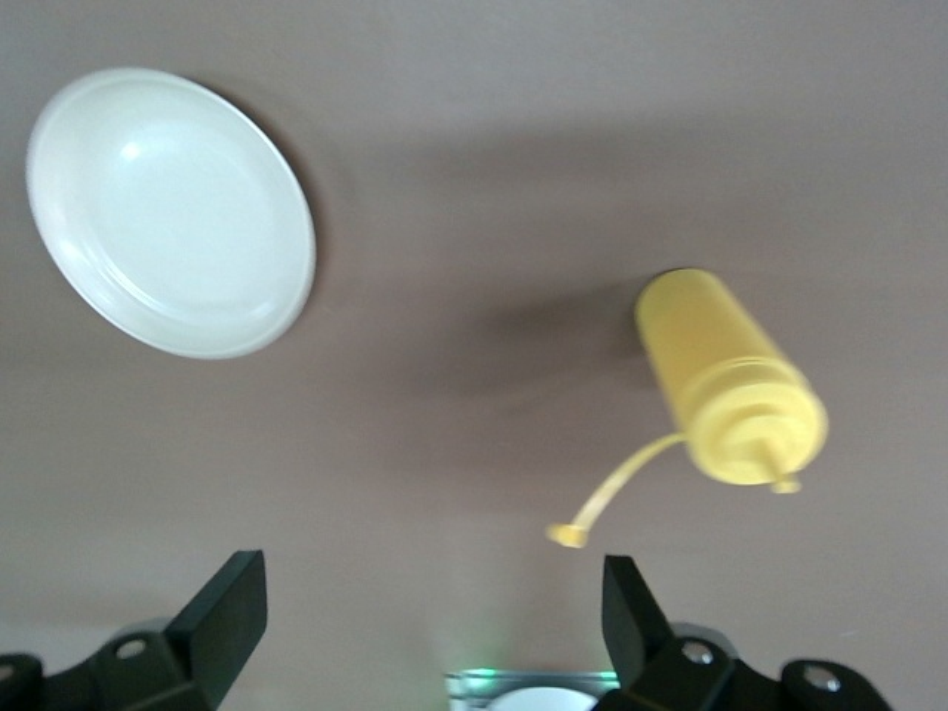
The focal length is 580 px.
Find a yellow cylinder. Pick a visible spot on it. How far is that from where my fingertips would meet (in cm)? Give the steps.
Where the fingertips would meet: pixel (439, 566), depth: about 16.4 cm
Yellow cylinder: pixel (748, 414), depth: about 26.6 cm
Ahead = object depth - fingertip depth = 26.6 - 16.4 = 10.2 cm
Right of the fingertips: about 13.7 cm
Down from the fingertips: about -3.4 cm
Distance = sqrt(ahead^2 + right^2 + down^2) = sqrt(10.2^2 + 13.7^2 + (-3.4)^2) = 17.4 cm
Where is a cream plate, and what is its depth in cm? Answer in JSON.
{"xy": [172, 214], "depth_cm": 41.4}
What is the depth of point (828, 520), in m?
0.50
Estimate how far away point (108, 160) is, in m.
0.40
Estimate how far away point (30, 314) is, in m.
0.47
